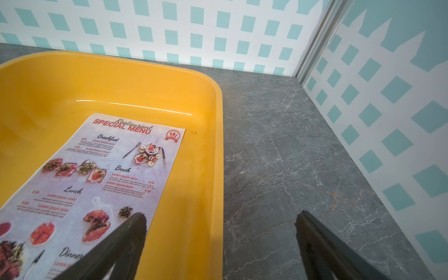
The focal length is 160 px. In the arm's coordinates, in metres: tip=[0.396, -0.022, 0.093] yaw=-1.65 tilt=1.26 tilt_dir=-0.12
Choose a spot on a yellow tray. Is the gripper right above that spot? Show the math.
Yellow tray: at (56, 86)
Going straight down, the gripper lands at: (218, 232)
Gap right in the picture ≈ -0.233 m
Gap up in the picture ≈ 0.170 m
Picture right, in the arm's axes = (cos(yaw), sin(yaw)) = (cos(-1.65), sin(-1.65)) = (-0.079, -0.997)
Picture up, in the arm's axes = (-sin(yaw), cos(yaw)) = (0.997, -0.079)
Move = gap right × picture right + gap up × picture up = -0.233 × (-0.079, -0.997) + 0.170 × (0.997, -0.079) = (0.188, 0.219) m
New position = tip + move = (0.396, -0.022) + (0.188, 0.219) = (0.584, 0.197) m
Distance to move = √(0.188² + 0.219²) = 0.289 m
Lined up (within 0.02 m)? 0.289 ≥ 0.02, so no
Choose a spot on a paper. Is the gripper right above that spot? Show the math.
Paper: at (101, 180)
Going straight down, the gripper lands at: (218, 232)
Gap right in the picture ≈ -0.126 m
Gap up in the picture ≈ 0.059 m
Picture right, in the arm's axes = (cos(yaw), sin(yaw)) = (cos(-1.65), sin(-1.65)) = (-0.079, -0.997)
Picture up, in the arm's axes = (-sin(yaw), cos(yaw)) = (0.997, -0.079)
Move = gap right × picture right + gap up × picture up = -0.126 × (-0.079, -0.997) + 0.059 × (0.997, -0.079) = (0.069, 0.121) m
New position = tip + move = (0.396, -0.022) + (0.069, 0.121) = (0.465, 0.099) m
Distance to move = √(0.069² + 0.121²) = 0.139 m
Lined up (within 0.02 m)? 0.139 ≥ 0.02, so no
